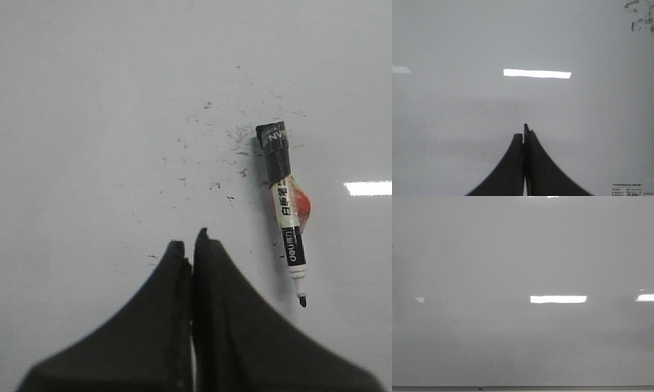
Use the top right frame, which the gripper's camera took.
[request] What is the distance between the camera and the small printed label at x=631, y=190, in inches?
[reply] 12.0 in
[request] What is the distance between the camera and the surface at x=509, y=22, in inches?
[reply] 12.3 in
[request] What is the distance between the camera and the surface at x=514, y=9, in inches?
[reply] 12.3 in
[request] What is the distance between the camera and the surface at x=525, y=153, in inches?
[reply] 3.5 in
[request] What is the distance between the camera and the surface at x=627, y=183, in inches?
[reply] 12.0 in
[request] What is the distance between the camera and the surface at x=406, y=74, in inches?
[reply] 12.4 in
